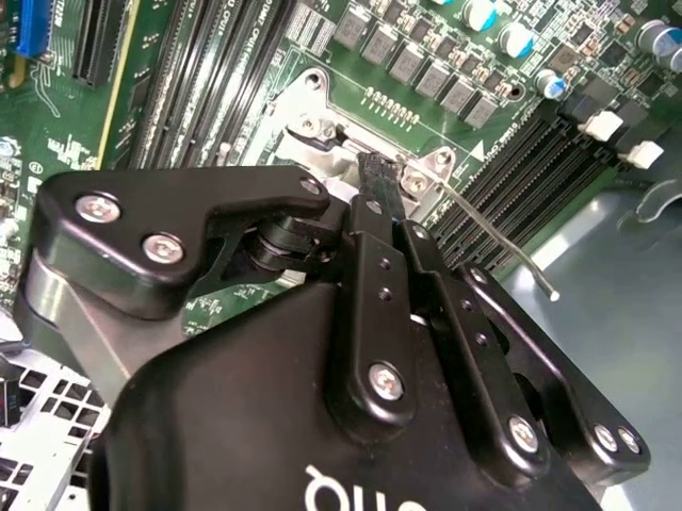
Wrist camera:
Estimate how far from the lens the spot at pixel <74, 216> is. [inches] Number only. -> 2.7
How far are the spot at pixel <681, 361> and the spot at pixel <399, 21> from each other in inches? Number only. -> 5.3
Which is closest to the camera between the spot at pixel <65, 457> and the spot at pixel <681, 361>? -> spot at pixel <681, 361>
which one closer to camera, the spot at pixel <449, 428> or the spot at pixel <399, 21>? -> spot at pixel <449, 428>
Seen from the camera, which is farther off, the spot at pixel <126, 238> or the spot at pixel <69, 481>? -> spot at pixel <69, 481>
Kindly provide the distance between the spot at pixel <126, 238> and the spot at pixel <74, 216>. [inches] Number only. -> 0.3
